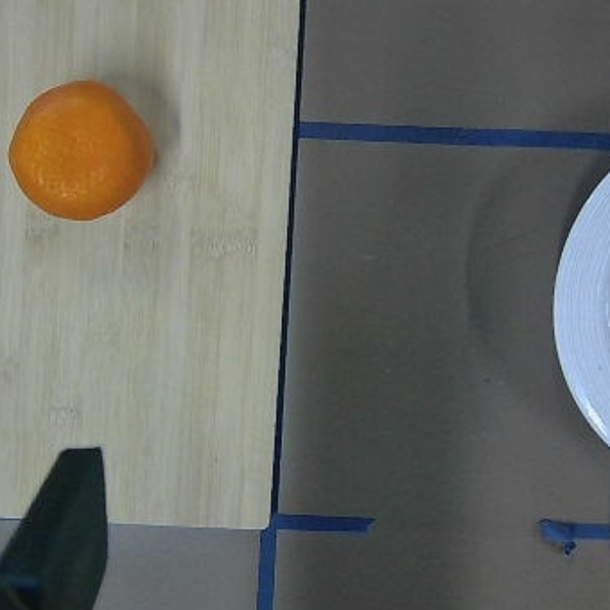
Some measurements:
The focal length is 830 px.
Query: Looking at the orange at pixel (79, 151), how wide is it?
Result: About 0.070 meters across.
